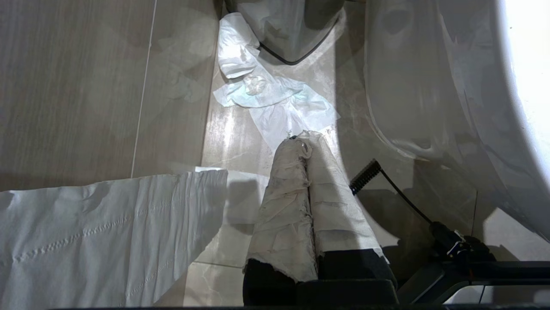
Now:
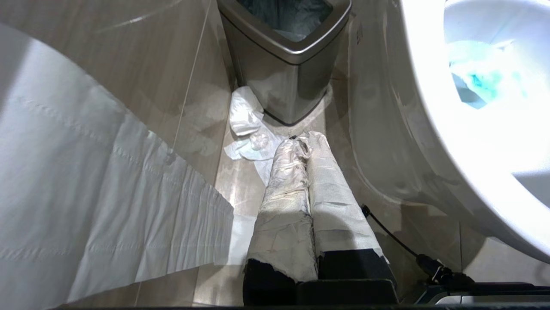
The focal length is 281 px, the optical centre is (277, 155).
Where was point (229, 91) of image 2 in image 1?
[216, 18]
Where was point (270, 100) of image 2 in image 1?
[268, 30]
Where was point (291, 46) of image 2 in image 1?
out of view
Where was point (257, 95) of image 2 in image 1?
[251, 24]
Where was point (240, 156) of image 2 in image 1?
[233, 102]
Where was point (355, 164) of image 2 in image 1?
[367, 112]
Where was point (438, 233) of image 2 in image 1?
[452, 190]
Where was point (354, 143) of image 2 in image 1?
[368, 86]
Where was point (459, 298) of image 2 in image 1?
[482, 287]
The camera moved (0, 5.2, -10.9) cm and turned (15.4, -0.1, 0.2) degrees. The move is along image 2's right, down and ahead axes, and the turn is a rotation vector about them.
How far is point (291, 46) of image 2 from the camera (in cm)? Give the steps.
Match in image 1: out of view, so can't triangulate
Depth ≈ 48.3 cm
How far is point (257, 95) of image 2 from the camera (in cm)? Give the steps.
Match in image 1: (251, 24)
Lens distortion: small
With the camera's turn undone = (251, 24) rotated by (-15.4, 0.1, -0.2) degrees = (253, 108)
Shift in y = 108 - 95 = 13 px
Pixels from centre = 108 - 155 = -47 px
Depth = (focal length · move down - pixels from centre · move ahead) / shift = (281 · 5.2 - (-47) · (-10.9)) / 13 = (1461.2 - 512.3) / 13 = 948.9 / 13 = 73.0 cm
